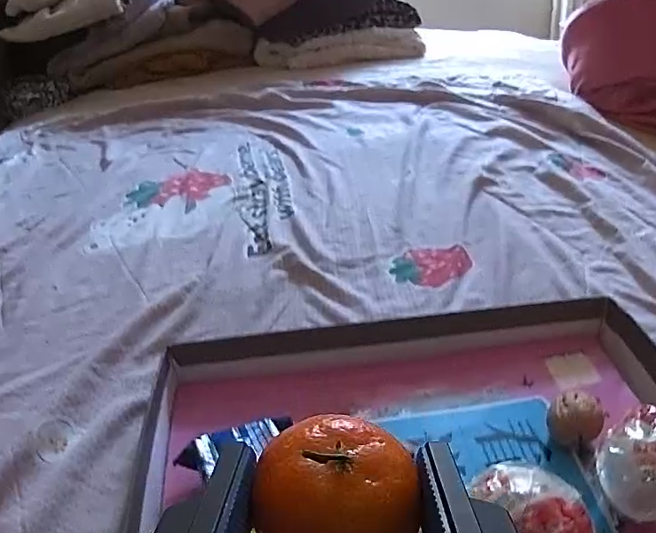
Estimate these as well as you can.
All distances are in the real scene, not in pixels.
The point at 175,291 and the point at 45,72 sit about 1021 mm from each other.
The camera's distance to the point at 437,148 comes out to 637 mm.
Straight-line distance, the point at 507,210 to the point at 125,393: 382 mm.
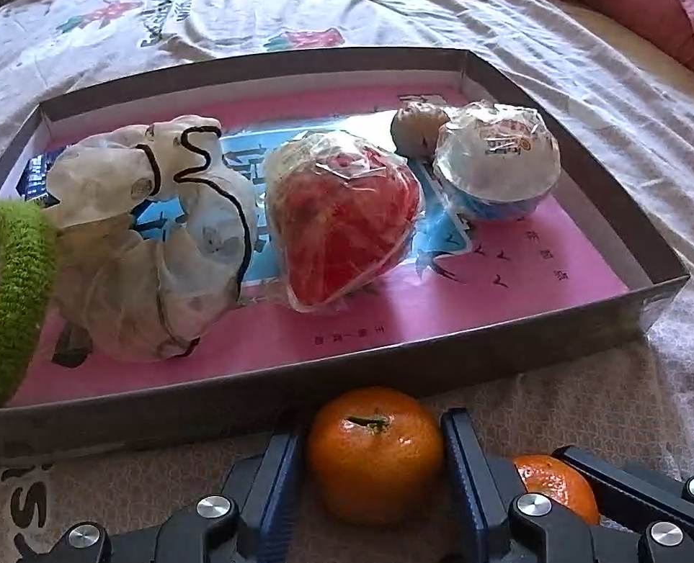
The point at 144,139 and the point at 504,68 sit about 312 mm from each other.
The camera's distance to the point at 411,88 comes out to 284 mm.
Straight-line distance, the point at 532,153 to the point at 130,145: 152 mm.
